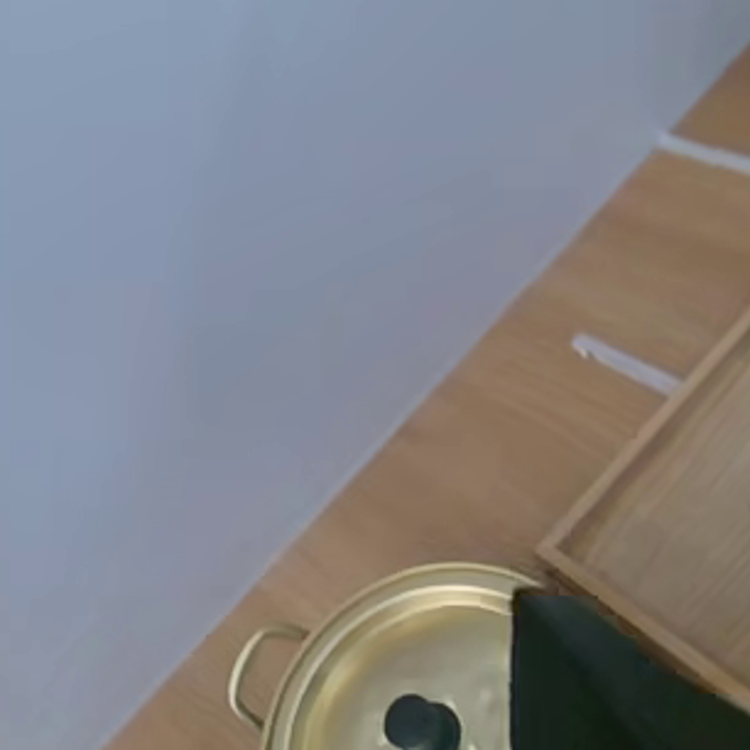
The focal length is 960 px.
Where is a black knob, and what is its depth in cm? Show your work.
Location: (425, 729)
Edge pixels: (389, 713), (457, 747)
Apparent size = √((457 − 389)² + (747 − 713)²) = 76 px
True size ≈ 3.3 cm
Depth = focal length × true size / apparent size = 960 × 3.3 / 76 = 41.7 cm
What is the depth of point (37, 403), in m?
0.461
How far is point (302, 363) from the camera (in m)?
0.554
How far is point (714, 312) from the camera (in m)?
0.568
